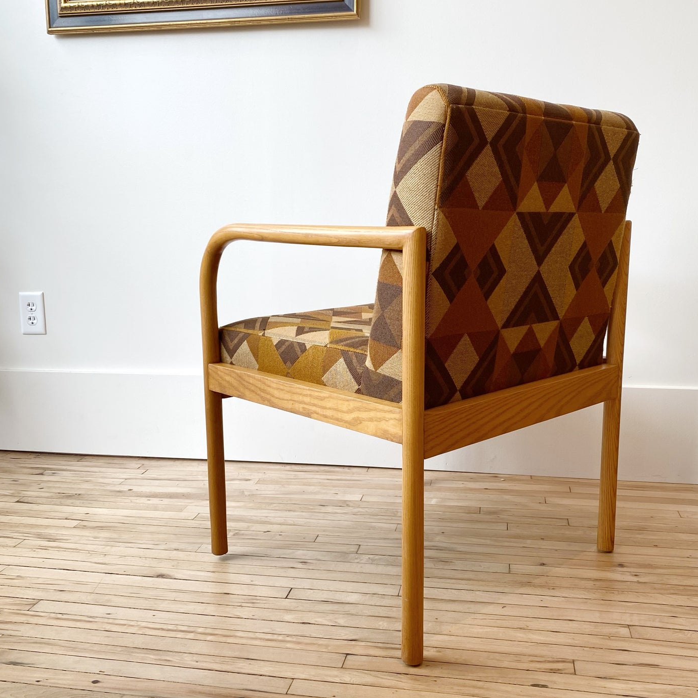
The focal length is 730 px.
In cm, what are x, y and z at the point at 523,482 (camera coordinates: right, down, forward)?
(44, 34, 184)

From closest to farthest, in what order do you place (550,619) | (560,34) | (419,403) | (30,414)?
(419,403)
(550,619)
(560,34)
(30,414)

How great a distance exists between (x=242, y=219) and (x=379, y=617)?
113 cm

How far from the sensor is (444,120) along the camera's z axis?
919mm

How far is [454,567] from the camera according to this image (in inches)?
54.4

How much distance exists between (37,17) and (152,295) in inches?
31.2

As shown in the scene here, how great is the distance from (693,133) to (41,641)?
5.64 feet

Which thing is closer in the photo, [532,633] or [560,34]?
[532,633]

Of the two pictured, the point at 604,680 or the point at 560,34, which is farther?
the point at 560,34

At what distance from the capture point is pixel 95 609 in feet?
4.08

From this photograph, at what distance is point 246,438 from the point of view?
2.02 meters

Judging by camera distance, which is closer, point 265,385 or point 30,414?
point 265,385

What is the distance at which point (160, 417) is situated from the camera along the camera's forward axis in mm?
2047

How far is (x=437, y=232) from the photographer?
96cm

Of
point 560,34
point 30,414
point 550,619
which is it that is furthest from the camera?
point 30,414

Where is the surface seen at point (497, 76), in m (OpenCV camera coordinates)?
(0.36, -0.66, 1.78)

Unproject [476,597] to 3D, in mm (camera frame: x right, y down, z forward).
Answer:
(221, 430, 1266)

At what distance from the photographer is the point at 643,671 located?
3.43ft

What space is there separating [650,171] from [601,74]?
259 mm

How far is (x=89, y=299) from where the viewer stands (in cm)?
205

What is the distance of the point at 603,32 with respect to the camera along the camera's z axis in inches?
67.8

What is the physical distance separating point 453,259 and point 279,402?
0.41m

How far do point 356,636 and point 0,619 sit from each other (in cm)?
59
